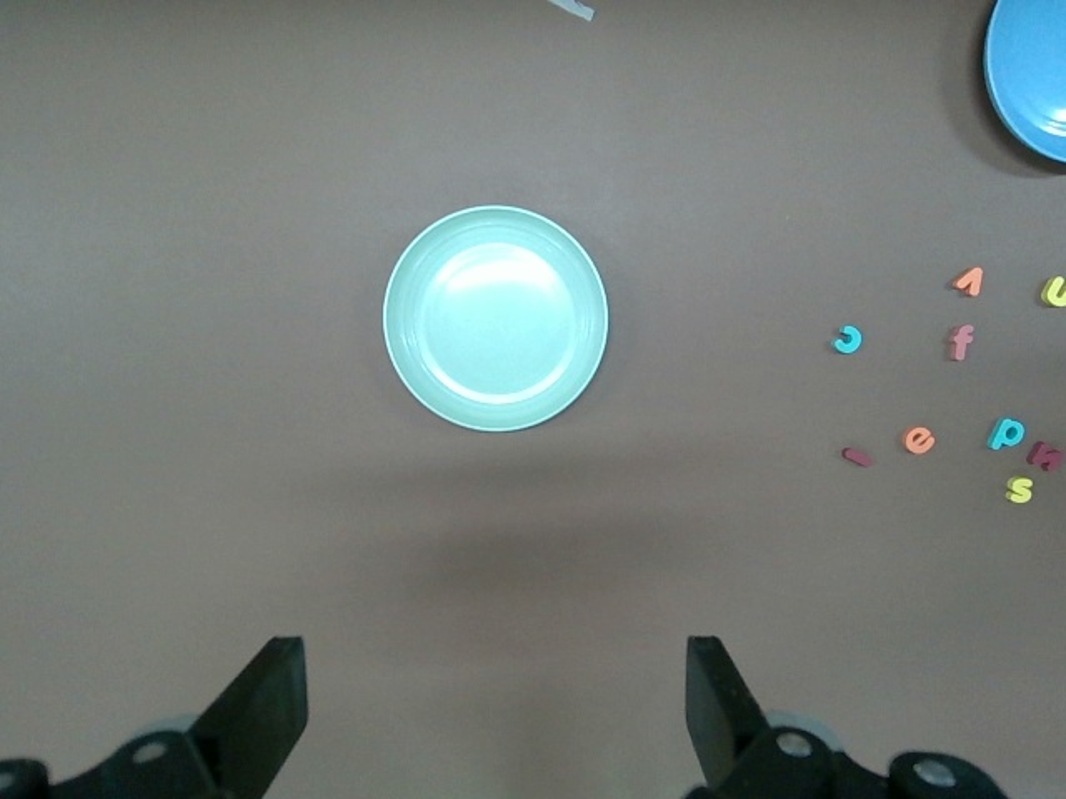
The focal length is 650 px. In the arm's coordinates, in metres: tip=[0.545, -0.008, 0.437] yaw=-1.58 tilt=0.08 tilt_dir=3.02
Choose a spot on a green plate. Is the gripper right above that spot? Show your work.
Green plate: at (498, 318)
Spot straight below the gripper: (531, 395)
Error right in the picture ≈ -0.028 m
Error up in the picture ≈ 0.071 m
Picture right, in the arm's axes = (cos(yaw), sin(yaw)) = (cos(-1.58), sin(-1.58)) = (-0.009, -1.000)
Picture up, in the arm's axes = (-sin(yaw), cos(yaw)) = (1.000, -0.009)
Move = error right * picture right + error up * picture up = -0.028 * (-0.009, -1.000) + 0.071 * (1.000, -0.009) = (0.071, 0.027) m
New position = tip + move = (0.545, -0.008) + (0.071, 0.027) = (0.616, 0.019) m
Distance to move = sqrt(0.071^2 + 0.027^2) = 0.076 m
Lined up (within 0.02 m)? 0.076 >= 0.02, so no
